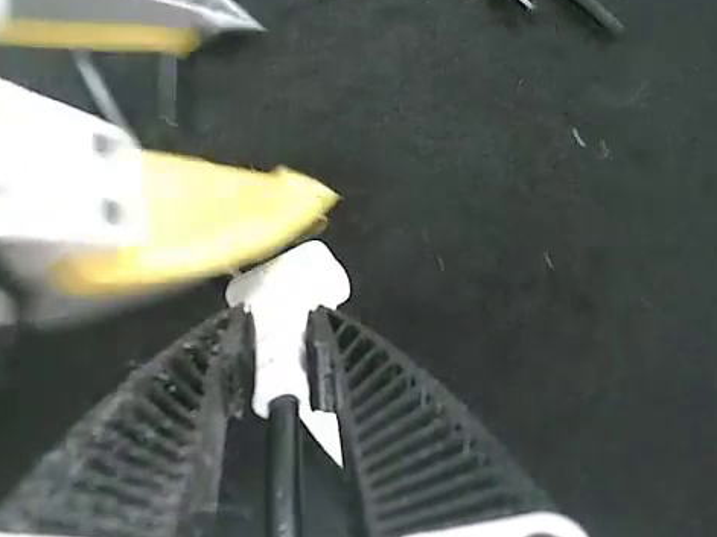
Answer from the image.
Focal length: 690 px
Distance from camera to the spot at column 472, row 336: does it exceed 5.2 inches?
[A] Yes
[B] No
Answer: A
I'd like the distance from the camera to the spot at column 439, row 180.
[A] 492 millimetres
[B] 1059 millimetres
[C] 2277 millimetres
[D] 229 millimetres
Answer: D
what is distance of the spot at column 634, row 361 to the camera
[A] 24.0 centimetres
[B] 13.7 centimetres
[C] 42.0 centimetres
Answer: A
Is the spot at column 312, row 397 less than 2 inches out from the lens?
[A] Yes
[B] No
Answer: B
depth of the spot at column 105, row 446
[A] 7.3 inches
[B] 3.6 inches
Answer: B
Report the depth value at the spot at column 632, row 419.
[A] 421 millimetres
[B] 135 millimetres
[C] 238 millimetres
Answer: C
